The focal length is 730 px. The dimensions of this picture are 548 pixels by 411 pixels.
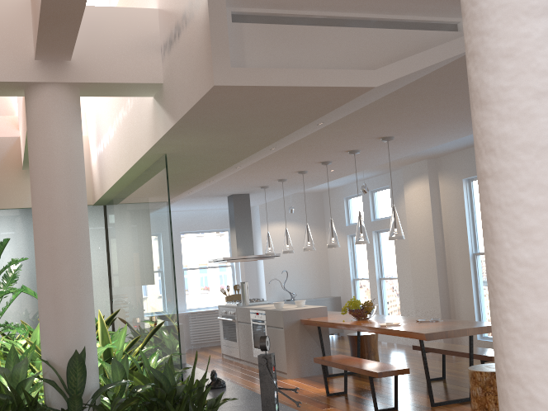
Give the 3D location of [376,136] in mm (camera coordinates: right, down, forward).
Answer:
(973, -651, 6964)

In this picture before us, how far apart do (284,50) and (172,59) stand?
2.76ft

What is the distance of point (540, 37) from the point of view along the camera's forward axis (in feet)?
1.90

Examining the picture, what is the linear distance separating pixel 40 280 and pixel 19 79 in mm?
1188

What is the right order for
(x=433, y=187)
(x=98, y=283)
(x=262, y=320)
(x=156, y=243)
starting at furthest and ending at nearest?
(x=433, y=187) → (x=262, y=320) → (x=98, y=283) → (x=156, y=243)

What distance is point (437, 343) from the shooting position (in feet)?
26.3

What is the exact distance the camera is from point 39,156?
437 centimetres

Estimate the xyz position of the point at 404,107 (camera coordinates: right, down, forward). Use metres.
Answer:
(1.02, -0.76, 5.72)

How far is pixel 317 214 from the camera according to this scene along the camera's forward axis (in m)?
13.9

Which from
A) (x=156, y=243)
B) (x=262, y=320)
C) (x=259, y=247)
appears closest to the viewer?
(x=156, y=243)

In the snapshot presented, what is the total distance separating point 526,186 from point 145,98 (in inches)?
189

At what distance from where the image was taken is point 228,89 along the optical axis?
3.65 m

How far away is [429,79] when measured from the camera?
4.88 m

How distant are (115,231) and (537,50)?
7.72m

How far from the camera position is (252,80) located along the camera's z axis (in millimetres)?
3615

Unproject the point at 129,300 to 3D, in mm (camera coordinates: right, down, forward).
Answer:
(-1444, 957, 7305)

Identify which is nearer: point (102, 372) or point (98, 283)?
point (102, 372)

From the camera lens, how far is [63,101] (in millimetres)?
4422

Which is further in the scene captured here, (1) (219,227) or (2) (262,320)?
(1) (219,227)

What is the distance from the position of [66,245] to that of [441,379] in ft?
16.5

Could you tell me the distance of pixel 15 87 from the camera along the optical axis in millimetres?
4442

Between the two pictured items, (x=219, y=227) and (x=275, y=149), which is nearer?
(x=275, y=149)

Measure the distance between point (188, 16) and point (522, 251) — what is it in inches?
141
